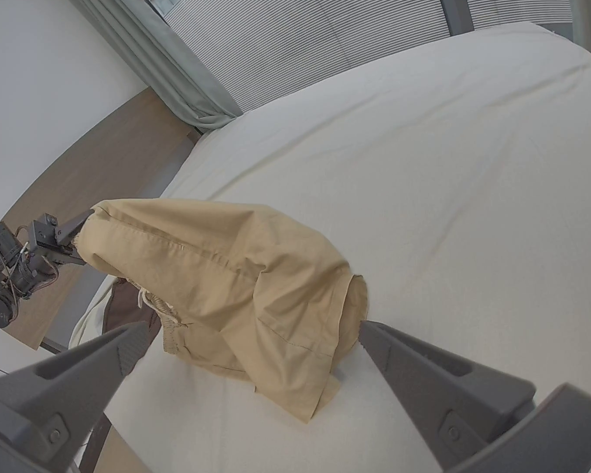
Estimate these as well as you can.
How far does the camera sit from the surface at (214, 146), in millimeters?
About 1033 millimeters from the camera.
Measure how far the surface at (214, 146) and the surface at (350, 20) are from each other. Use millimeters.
roughly 958 millimeters
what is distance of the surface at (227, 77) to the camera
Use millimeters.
About 1104 millimeters from the camera.
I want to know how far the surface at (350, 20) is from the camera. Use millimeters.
That's 817 millimeters.
